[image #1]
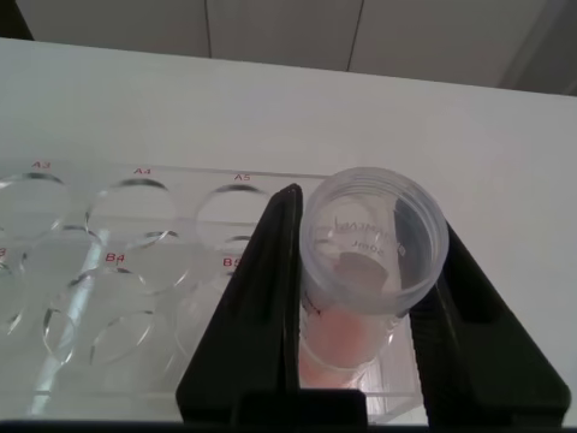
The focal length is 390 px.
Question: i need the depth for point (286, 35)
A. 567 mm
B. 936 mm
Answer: B

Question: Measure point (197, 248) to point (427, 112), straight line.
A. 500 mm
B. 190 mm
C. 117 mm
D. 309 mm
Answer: B

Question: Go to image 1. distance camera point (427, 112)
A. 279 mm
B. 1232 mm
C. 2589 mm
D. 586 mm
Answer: A

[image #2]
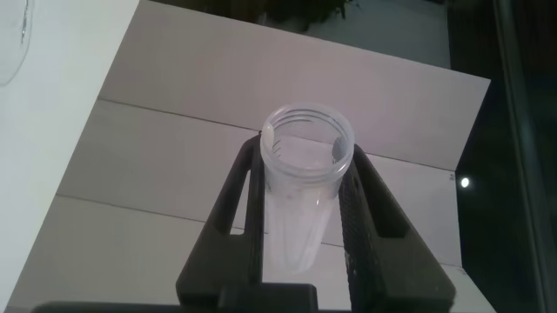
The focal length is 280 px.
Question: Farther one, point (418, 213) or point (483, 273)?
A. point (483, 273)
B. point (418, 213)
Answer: A

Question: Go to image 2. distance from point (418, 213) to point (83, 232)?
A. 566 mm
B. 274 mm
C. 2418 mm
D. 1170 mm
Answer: D

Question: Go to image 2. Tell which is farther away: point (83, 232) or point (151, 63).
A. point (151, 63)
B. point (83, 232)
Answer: A

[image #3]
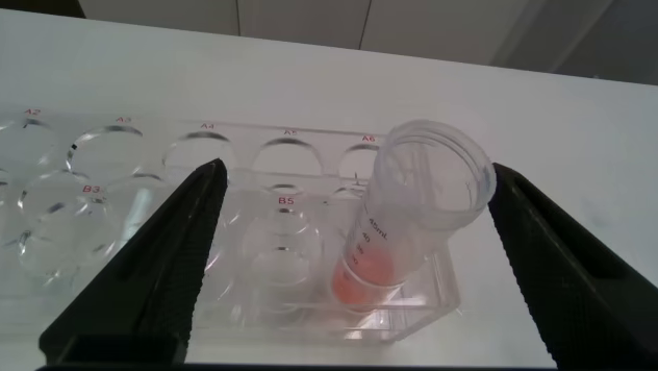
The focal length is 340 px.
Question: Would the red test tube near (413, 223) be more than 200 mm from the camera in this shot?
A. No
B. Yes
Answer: A

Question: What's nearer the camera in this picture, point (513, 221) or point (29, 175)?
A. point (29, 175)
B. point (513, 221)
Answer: B

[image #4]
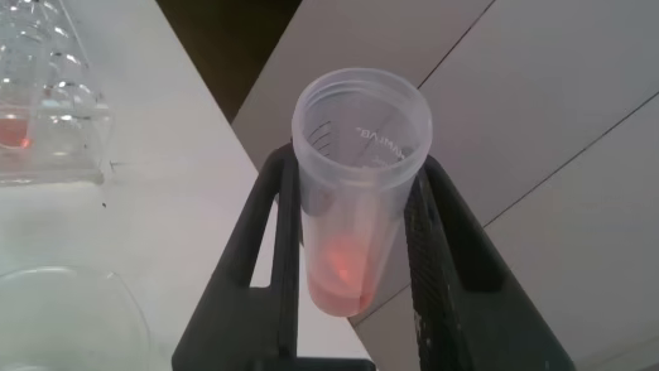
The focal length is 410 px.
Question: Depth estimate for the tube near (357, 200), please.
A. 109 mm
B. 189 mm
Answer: A

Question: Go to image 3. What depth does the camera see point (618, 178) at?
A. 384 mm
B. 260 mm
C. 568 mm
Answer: B

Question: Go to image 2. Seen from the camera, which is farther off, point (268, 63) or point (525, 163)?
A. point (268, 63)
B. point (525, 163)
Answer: B

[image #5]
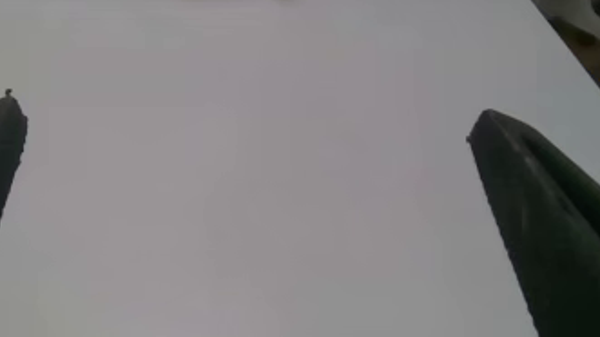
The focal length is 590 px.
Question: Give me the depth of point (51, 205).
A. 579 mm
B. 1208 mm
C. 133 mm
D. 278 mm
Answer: D

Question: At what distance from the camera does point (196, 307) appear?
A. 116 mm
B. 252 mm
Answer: B

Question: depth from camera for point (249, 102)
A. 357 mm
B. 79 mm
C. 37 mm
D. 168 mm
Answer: A

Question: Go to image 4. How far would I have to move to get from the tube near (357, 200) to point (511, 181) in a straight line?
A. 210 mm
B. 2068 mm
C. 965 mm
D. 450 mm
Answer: C

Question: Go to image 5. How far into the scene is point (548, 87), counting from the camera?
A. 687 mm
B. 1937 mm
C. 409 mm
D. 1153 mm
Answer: C

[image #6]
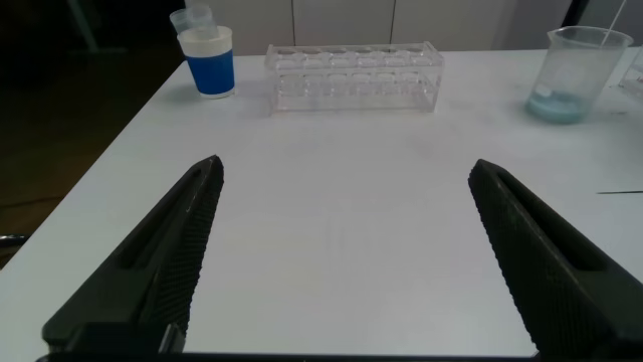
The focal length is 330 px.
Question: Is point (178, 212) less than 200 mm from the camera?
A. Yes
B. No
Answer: A

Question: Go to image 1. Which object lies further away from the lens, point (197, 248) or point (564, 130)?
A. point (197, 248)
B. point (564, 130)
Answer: B

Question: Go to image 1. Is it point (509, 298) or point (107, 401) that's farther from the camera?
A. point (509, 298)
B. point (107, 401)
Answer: A

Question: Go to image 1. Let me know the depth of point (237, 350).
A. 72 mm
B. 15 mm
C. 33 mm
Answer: A

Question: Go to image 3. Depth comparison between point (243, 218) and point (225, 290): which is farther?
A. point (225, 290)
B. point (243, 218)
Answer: A

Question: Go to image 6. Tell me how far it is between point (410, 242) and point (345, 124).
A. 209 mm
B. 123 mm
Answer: A

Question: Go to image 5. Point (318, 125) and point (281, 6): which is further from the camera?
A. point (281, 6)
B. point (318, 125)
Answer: A

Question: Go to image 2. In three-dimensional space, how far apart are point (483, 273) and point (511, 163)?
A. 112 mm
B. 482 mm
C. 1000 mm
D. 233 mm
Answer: C

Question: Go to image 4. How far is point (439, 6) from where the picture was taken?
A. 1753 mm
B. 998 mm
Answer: B

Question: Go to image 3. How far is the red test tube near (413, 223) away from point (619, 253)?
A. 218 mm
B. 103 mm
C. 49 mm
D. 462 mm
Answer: A

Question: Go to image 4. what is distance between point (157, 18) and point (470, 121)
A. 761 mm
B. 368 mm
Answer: A

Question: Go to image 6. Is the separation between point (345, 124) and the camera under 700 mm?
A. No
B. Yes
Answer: B

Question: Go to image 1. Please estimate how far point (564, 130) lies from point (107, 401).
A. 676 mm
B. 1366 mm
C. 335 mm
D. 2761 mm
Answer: C

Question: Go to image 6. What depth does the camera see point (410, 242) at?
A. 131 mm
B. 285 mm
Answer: B

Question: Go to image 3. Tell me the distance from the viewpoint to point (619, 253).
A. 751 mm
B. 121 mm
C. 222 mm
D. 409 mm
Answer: C

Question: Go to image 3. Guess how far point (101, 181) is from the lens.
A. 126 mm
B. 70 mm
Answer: A

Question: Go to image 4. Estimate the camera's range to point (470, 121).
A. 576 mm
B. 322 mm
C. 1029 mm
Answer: C

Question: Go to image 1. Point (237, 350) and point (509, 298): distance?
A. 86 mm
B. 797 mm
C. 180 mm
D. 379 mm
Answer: C

